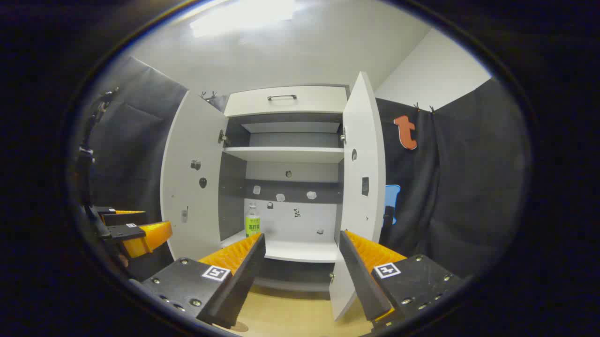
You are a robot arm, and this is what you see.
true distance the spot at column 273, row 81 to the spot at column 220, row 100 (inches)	57.9
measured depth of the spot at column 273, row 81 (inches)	77.0
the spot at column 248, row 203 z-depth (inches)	30.9
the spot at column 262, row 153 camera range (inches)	23.1
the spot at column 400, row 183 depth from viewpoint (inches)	32.2
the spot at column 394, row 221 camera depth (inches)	31.4
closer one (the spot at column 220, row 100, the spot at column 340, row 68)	spot at column 220, row 100
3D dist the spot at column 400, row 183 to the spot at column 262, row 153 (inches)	33.3
